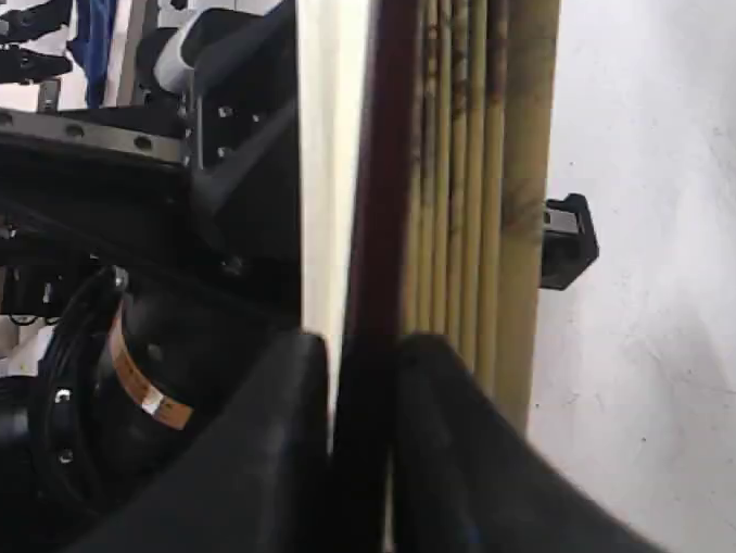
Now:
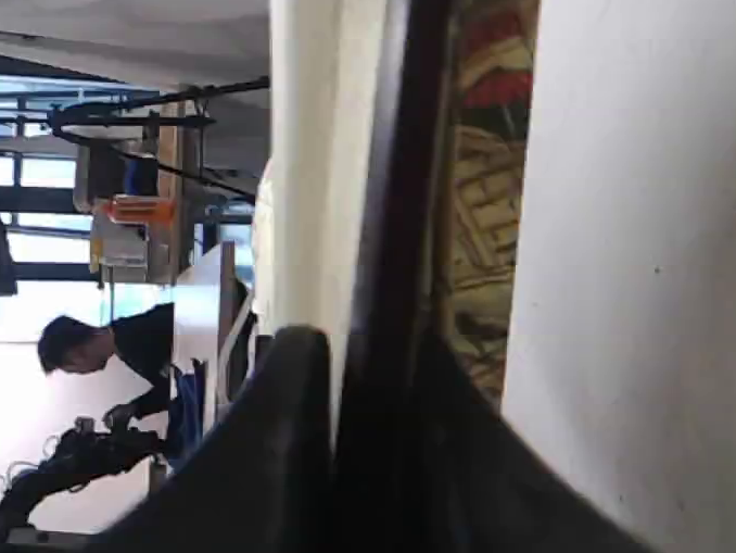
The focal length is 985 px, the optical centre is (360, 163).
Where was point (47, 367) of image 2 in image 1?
out of view
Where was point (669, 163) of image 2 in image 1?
out of view
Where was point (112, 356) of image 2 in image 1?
out of view
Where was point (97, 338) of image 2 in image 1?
out of view
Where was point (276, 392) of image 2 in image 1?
on the gripper
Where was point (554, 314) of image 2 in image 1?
out of view
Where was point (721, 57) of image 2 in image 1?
out of view
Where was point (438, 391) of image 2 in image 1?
on the gripper
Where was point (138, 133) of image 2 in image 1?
out of view
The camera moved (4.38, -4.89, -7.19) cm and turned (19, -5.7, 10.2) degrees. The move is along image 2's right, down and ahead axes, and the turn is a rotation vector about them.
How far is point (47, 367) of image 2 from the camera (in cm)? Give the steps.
In image 1: out of view, so can't triangulate
Depth: about 368.0 cm
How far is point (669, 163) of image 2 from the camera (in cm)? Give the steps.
In image 1: out of view, so can't triangulate
Depth: about 30.3 cm
